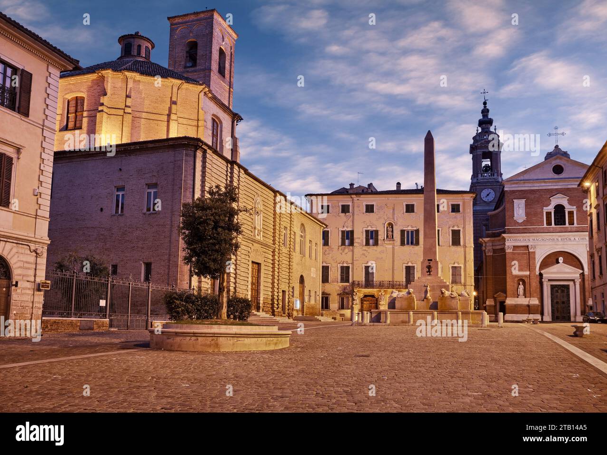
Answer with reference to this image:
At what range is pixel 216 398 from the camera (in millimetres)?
6254

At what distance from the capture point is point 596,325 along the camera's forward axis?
110 ft

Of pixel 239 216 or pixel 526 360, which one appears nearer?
pixel 526 360

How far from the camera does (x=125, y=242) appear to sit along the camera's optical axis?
28385mm

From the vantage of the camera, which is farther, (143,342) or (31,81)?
(31,81)

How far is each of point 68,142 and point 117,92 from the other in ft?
13.5

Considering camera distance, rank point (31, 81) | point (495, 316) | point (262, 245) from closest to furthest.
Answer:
1. point (31, 81)
2. point (262, 245)
3. point (495, 316)

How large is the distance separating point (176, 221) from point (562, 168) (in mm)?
41691

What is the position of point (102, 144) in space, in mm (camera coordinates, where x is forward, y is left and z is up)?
(31048, 11503, 4756)

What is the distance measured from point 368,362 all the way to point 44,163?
13706mm

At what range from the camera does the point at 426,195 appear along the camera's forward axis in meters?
32.5

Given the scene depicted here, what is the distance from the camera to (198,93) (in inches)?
1344

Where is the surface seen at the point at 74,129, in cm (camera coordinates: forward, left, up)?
(3226, 1362, 585)

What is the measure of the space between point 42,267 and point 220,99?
76.4 feet

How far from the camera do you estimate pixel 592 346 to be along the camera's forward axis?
15.5 meters

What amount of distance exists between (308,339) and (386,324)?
459 inches

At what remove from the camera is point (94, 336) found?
17.6 m

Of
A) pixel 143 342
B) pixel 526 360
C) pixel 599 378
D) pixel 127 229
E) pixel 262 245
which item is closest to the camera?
pixel 599 378

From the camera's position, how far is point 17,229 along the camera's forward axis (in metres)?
17.2

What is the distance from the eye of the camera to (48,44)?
60.7 feet

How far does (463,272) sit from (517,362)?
151ft

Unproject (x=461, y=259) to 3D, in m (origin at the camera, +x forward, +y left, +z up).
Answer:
(55.38, -16.04, -3.27)
